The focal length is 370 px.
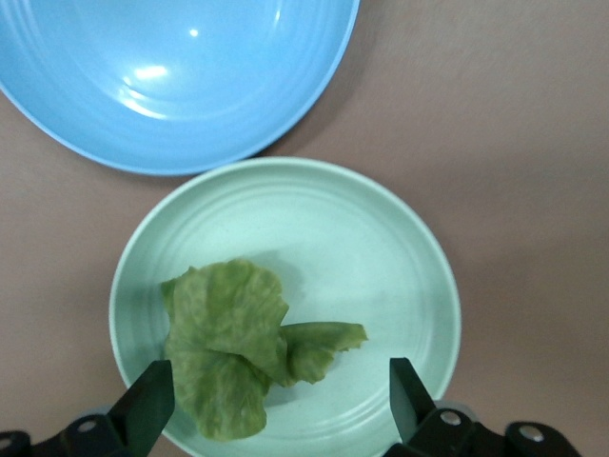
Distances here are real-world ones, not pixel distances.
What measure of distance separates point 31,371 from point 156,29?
236 mm

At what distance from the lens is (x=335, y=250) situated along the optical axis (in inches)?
8.58

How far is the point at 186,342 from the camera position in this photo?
0.641ft

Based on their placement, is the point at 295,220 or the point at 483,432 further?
the point at 295,220

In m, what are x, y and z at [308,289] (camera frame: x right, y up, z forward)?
(0.001, -0.036, 0.224)

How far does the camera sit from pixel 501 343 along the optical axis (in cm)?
22.8

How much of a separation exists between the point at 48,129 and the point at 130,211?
0.198ft

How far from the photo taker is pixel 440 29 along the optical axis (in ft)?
0.630

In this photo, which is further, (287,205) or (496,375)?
(496,375)

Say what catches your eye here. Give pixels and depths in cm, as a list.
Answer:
- blue plate [171, 76]: 20.0 cm
- lettuce [233, 343]: 19.2 cm
- pale green plate [371, 248]: 21.5 cm

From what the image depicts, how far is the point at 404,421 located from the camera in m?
0.125

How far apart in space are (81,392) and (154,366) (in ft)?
0.519

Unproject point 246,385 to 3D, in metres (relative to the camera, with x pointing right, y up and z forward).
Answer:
(-0.033, -0.087, 0.205)

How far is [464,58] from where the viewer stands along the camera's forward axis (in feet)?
0.639

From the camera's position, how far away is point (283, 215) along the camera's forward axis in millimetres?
213

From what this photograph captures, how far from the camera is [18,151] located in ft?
0.712

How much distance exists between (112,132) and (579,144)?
0.255 meters

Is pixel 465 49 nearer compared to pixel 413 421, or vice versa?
pixel 413 421
